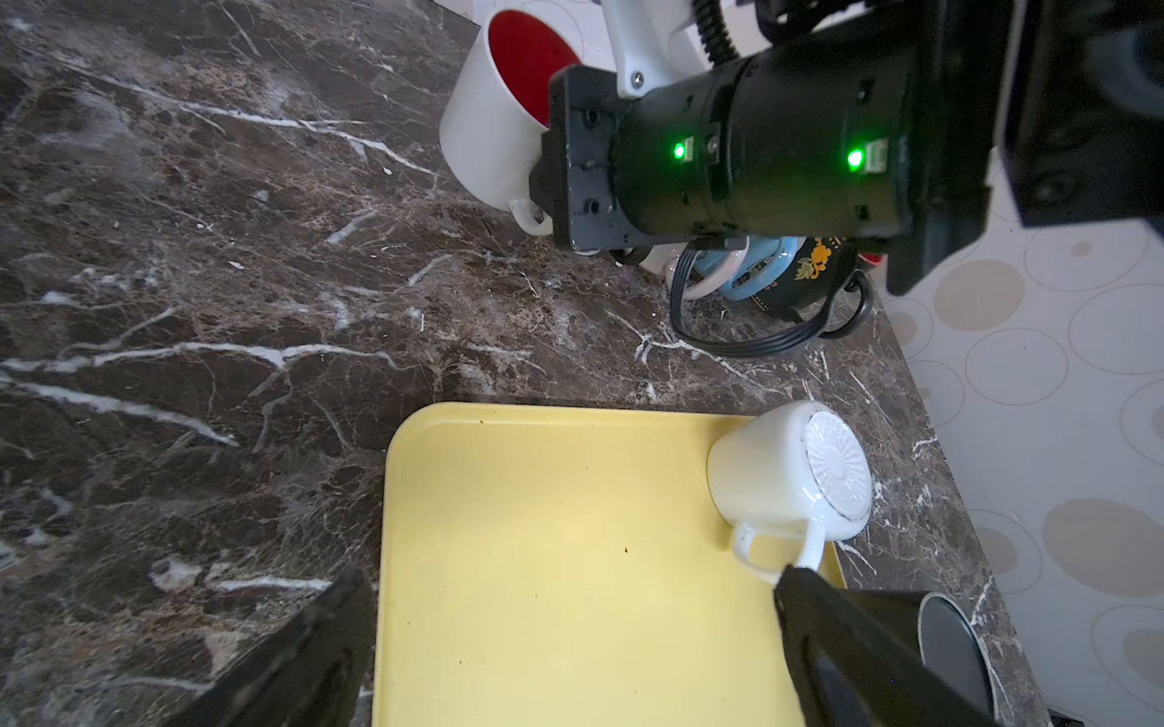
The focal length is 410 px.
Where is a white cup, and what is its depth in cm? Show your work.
Pixel: (787, 479)
Endpoints: (724, 518), (867, 460)
Size in the image = sqrt((867 - 724)**2 + (518 - 460)**2) = 154 px
Physical size ~ 11.2 cm
Distance from the camera = focal length * physical size / size in the image = 410 * 11.2 / 154 = 29.8 cm
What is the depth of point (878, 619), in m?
0.272
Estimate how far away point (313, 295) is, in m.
0.248
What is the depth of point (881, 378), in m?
0.574
